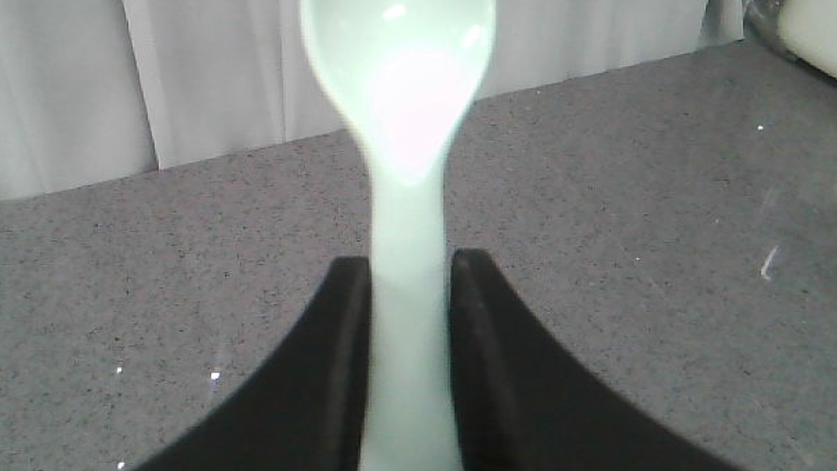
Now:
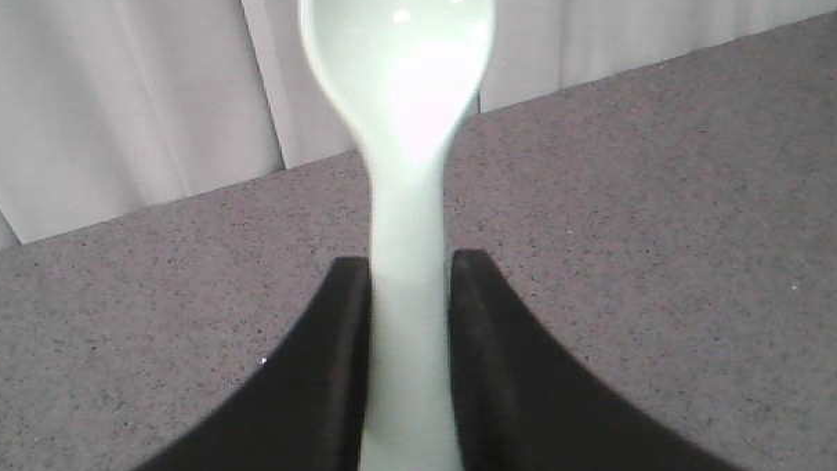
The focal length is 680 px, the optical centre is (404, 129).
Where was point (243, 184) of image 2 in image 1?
[111, 183]
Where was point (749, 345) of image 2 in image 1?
[598, 359]
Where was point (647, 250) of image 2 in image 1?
[513, 266]
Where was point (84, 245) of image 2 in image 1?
out of view
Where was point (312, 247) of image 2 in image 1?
[182, 253]
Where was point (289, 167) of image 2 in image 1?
[162, 168]
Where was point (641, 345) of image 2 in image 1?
hidden
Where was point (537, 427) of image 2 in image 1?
on the gripper
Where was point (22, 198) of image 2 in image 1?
out of view
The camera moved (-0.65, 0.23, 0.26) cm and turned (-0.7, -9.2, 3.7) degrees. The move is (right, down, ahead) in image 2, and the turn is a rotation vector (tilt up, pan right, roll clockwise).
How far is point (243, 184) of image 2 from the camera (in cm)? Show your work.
Same point in image 1: (111, 183)
Lens distortion: small
Without the rotation = (111, 183) rotated by (0.7, 9.2, -3.7) degrees = (237, 186)
Shift in x = 237 - 243 = -6 px, too small to triangulate
Depth ≈ 72.1 cm
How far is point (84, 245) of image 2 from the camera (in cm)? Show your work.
Same point in image 1: out of view, so can't triangulate
Depth ≈ 67.8 cm
